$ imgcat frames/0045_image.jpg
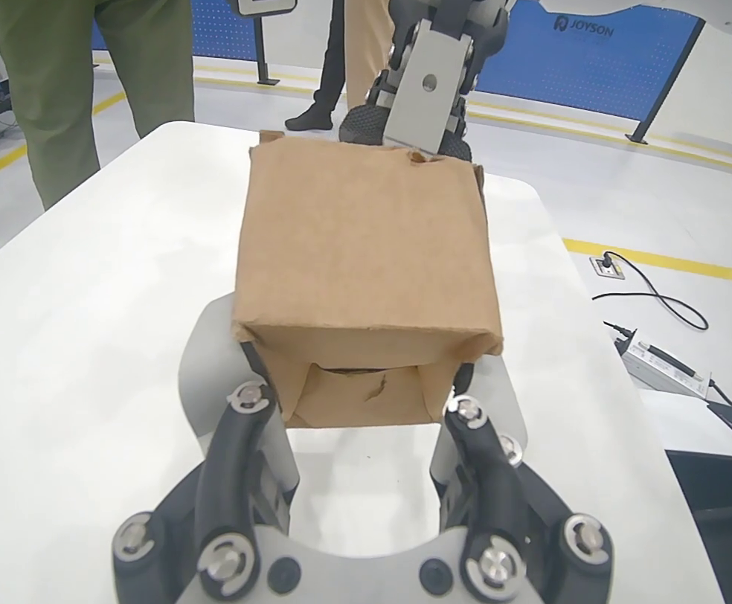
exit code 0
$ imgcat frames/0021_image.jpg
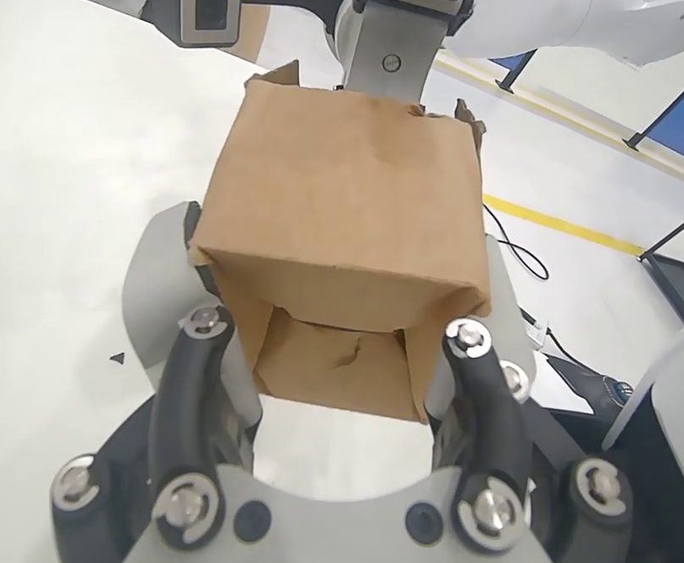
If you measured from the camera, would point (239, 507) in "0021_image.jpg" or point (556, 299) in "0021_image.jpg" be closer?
Point (239, 507) in "0021_image.jpg".

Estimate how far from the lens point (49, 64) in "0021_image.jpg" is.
35.7 cm.

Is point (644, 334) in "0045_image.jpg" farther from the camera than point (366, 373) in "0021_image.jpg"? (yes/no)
Yes.

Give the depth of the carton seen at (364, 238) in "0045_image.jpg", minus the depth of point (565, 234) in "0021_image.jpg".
-187.5 cm.

